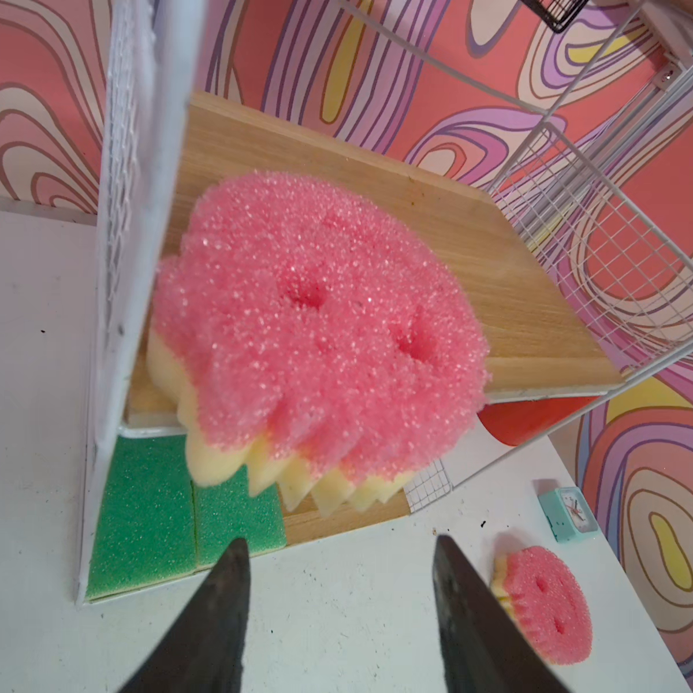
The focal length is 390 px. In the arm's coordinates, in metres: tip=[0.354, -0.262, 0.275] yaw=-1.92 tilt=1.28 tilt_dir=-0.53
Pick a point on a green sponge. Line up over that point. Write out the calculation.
Green sponge: pixel (143, 552)
Going straight down, the gripper lands at: (148, 670)
Error right in the image ≈ -0.028 m
Error up in the image ≈ 0.056 m
Image right, in the arm's axes = (cos(yaw), sin(yaw)) = (cos(-1.92), sin(-1.92)) = (-0.342, -0.940)
Image up, in the arm's axes = (-sin(yaw), cos(yaw)) = (0.940, -0.342)
Move = error right * image right + error up * image up = -0.028 * (-0.342, -0.940) + 0.056 * (0.940, -0.342) = (0.062, 0.007) m
Goal = tip + move = (0.354, -0.262) + (0.062, 0.007) = (0.416, -0.255) m
Distance to move = sqrt(0.062^2 + 0.007^2) = 0.062 m
Lined up before moving (within 0.02 m)? 0.062 >= 0.02, so no
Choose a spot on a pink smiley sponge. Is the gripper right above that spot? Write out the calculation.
Pink smiley sponge: pixel (320, 347)
Going straight down, the gripper lands at: (148, 670)
Error right in the image ≈ -0.021 m, after correcting for the viewing angle (in raw pixels, the point is right of the landing spot)
Error up in the image ≈ 0.036 m
Image right, in the arm's axes = (cos(yaw), sin(yaw)) = (cos(-1.92), sin(-1.92)) = (-0.342, -0.940)
Image up, in the arm's axes = (-sin(yaw), cos(yaw)) = (0.940, -0.342)
Move = error right * image right + error up * image up = -0.021 * (-0.342, -0.940) + 0.036 * (0.940, -0.342) = (0.041, 0.007) m
Goal = tip + move = (0.354, -0.262) + (0.041, 0.007) = (0.395, -0.255) m
Distance to move = sqrt(0.041^2 + 0.007^2) = 0.042 m
Lined up (within 0.02 m)? 0.042 >= 0.02, so no
